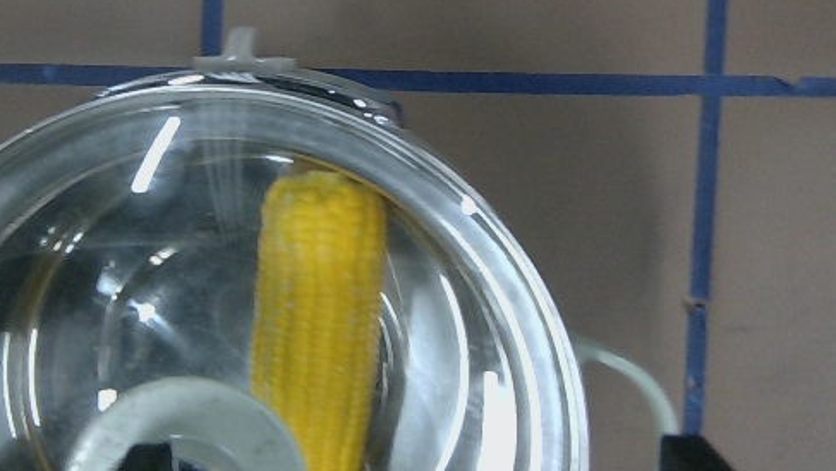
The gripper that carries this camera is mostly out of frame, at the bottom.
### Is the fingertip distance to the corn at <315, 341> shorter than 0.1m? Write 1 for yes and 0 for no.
0

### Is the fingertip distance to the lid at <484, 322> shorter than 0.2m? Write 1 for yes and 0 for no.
1

